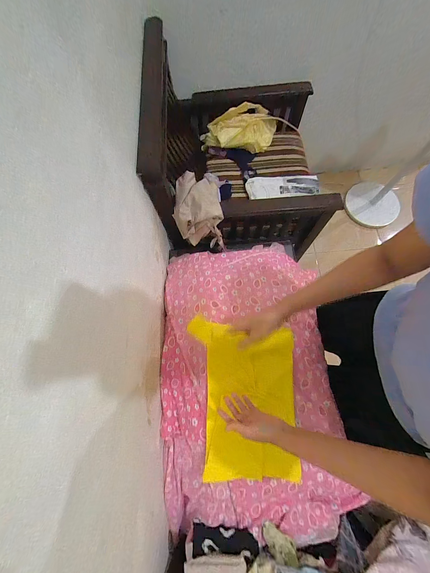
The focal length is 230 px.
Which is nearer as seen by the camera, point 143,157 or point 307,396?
point 307,396

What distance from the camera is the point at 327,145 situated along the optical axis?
1227 mm

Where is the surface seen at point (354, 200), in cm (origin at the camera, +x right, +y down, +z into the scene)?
(83.2, -51.3, 135.3)

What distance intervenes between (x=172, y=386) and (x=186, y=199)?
1.943ft

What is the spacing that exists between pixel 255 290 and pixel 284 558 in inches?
24.94

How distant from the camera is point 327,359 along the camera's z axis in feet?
2.503

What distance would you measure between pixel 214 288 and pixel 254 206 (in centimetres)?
36.5

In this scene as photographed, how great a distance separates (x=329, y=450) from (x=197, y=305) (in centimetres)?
44.5

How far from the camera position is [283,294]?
66.4cm

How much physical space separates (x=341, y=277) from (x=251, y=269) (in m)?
0.325

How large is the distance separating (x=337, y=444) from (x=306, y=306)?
0.229 meters

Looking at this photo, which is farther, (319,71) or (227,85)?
(227,85)

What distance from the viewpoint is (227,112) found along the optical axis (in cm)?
96.4

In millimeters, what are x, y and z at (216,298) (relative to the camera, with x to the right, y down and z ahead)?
(6, 35, 666)

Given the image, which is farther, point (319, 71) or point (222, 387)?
point (319, 71)

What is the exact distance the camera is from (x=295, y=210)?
0.813 m

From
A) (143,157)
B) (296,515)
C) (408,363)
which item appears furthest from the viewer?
(143,157)

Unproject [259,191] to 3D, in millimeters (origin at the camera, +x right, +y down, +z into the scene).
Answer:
(193, -407, 973)

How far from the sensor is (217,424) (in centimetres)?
56.5

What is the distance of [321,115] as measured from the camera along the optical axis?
1054mm

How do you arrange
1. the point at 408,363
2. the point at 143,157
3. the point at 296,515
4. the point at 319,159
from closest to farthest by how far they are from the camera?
the point at 408,363 < the point at 296,515 < the point at 143,157 < the point at 319,159

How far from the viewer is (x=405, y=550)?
0.550 metres

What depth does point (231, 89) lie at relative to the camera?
3.161 ft
